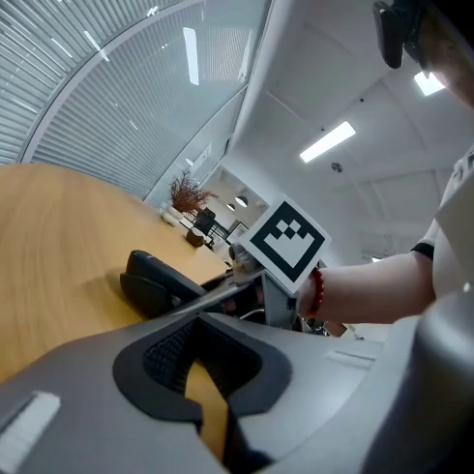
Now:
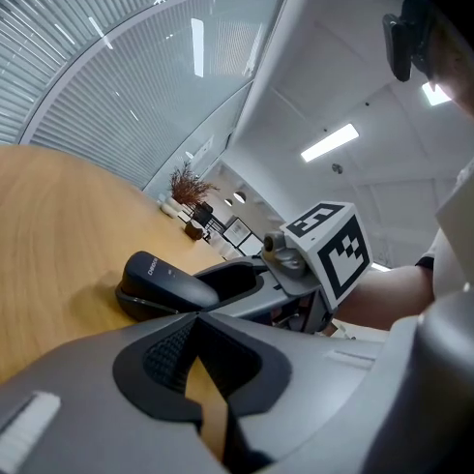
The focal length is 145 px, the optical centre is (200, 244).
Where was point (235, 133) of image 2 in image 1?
[233, 138]
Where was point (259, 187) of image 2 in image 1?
[260, 190]
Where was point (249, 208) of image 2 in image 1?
[251, 212]
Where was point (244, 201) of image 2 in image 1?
[246, 205]
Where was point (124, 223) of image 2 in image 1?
[125, 235]
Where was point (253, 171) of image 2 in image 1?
[254, 175]
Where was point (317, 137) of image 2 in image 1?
[315, 137]
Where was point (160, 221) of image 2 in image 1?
[161, 230]
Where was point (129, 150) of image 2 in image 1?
[129, 161]
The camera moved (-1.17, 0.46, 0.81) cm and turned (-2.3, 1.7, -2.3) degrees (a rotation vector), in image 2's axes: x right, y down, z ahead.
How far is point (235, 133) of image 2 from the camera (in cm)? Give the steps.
In image 1: (233, 138)
Lens distortion: too large to triangulate
Depth by eye ≈ 242.2 cm
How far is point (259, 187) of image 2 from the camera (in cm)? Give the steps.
In image 1: (260, 190)
Lens distortion: too large to triangulate
Depth by eye ≈ 344.5 cm
